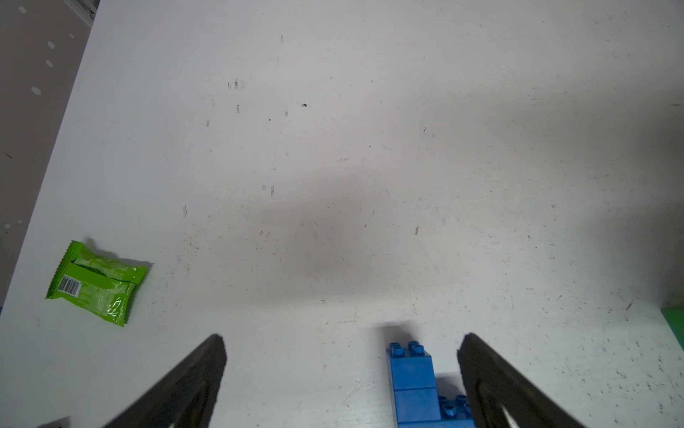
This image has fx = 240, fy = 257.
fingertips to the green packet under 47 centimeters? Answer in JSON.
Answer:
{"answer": true}
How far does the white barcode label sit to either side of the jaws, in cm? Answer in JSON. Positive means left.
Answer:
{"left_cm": 26.2}
